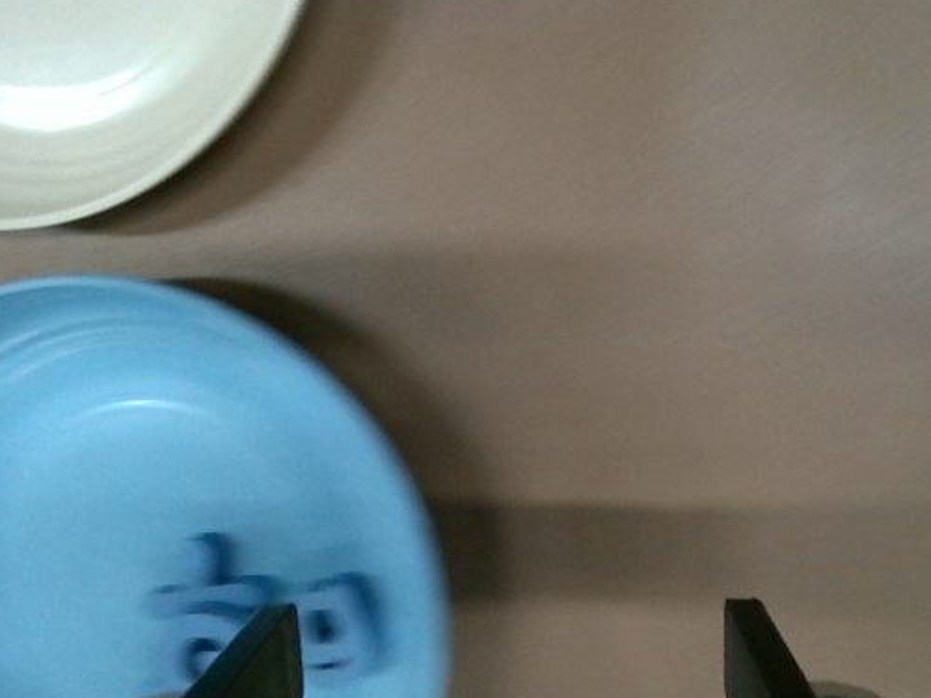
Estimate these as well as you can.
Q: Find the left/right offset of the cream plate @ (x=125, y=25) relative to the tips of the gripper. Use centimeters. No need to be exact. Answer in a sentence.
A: My estimate is 11 cm to the left.
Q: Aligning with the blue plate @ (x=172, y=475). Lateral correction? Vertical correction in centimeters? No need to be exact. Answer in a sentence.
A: Move 11 cm to the left and 1 cm up to align with the blue plate @ (x=172, y=475).
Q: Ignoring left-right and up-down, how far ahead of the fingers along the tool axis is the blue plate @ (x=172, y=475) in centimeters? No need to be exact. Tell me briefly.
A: 6 cm along the approach axis.
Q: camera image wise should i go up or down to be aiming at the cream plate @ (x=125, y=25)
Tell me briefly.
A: Looks like up.
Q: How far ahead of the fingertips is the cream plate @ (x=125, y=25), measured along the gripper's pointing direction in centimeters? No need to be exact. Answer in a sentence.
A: That'd be 6 cm.
